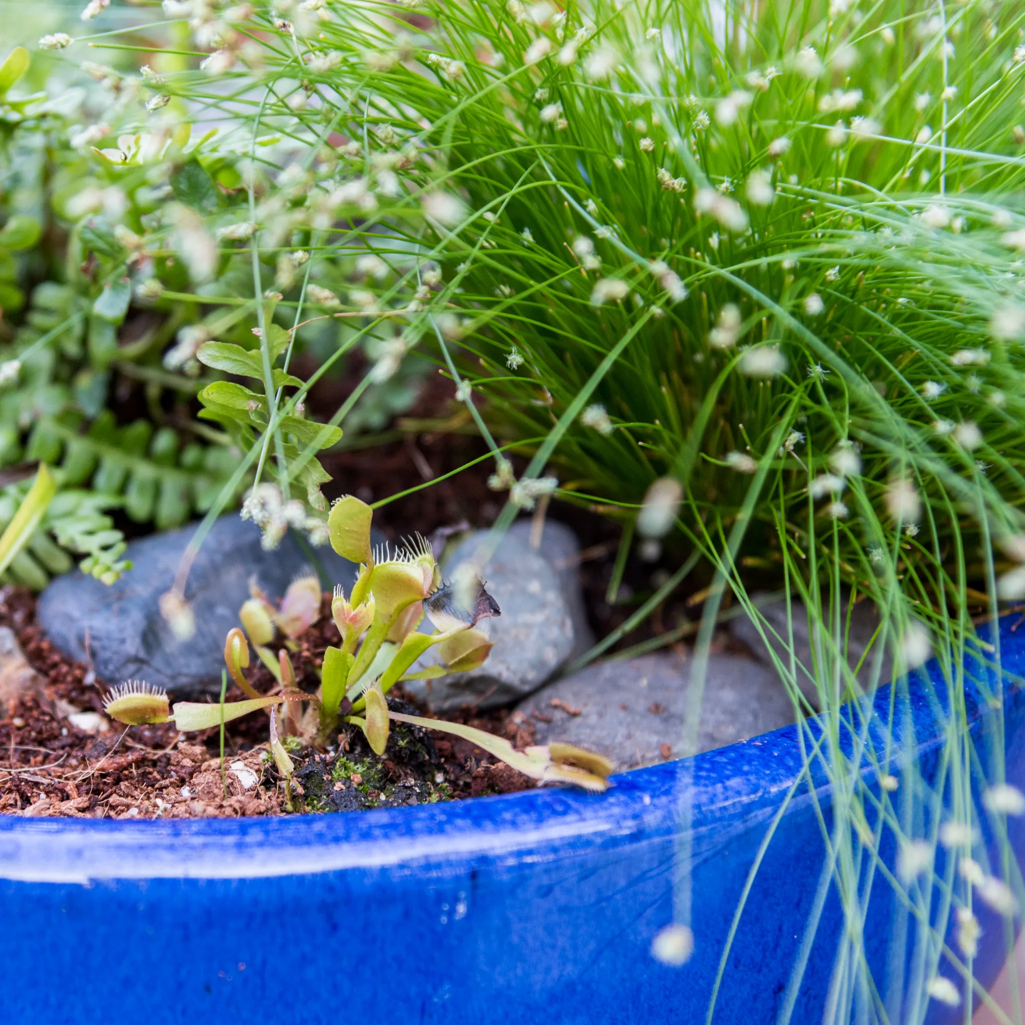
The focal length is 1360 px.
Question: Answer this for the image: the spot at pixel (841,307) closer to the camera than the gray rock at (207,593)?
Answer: yes

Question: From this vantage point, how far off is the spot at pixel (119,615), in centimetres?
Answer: about 31.9 cm

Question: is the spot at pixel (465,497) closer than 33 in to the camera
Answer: yes

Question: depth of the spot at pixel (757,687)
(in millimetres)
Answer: about 316 mm

